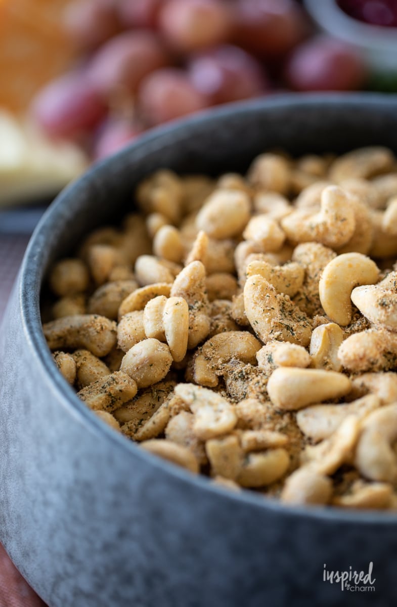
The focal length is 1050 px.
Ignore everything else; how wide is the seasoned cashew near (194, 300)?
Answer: 1.1 cm.
